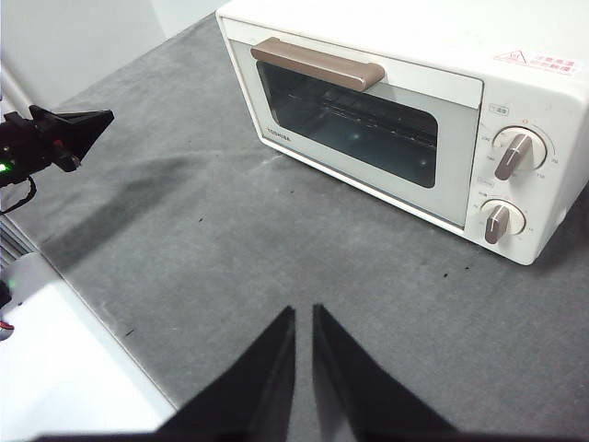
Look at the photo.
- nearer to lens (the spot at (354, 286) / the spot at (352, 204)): spot at (354, 286)
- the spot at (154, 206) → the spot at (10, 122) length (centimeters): 18.1
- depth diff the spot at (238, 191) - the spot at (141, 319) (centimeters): 9.8
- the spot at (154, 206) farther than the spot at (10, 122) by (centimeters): 10.5
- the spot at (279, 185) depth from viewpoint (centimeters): 53.5
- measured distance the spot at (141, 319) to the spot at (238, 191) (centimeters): 19.5
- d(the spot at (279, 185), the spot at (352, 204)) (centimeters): 10.3
